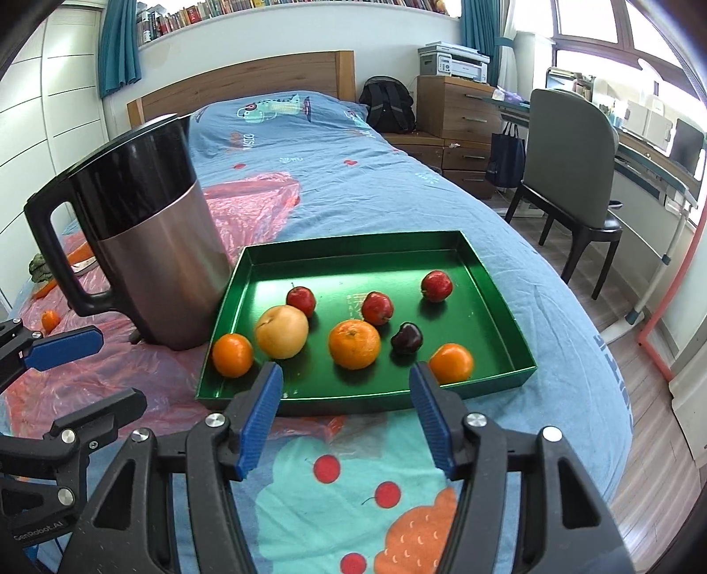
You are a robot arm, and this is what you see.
> Distance from camera: which is greater, the spot at (323, 138) or the spot at (290, 84)?
The spot at (290, 84)
> Distance from camera: which is greater, the spot at (430, 354) or the spot at (461, 130)?
The spot at (461, 130)
> Distance from camera: which is greater, the spot at (459, 124) or the spot at (432, 516)?
The spot at (459, 124)
> What's the straight distance from the spot at (323, 138) over to the spot at (290, 84)? Don't use digits.
Seven hundred fifty-eight millimetres
> Depth estimate for the spot at (141, 360), please. Don't use digits.
Two hundred forty millimetres
> I'm wondering how far the spot at (461, 130) is from the spot at (430, 354). Don't use digits.
One thousand six hundred seventy-eight millimetres
> dist the spot at (432, 516) to the spot at (459, 124)? Don't use digits.
One thousand eight hundred twelve millimetres
